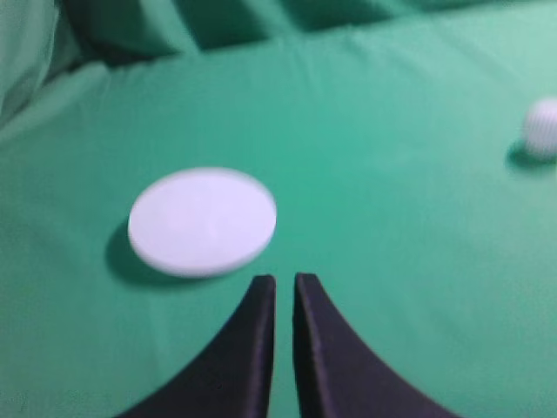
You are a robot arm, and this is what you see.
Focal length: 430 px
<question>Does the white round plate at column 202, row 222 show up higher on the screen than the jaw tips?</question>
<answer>yes</answer>
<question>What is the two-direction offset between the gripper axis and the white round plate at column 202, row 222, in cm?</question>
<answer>6.6 centimeters left, 7.4 centimeters down</answer>
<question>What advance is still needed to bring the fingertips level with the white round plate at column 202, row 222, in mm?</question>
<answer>~215 millimeters</answer>
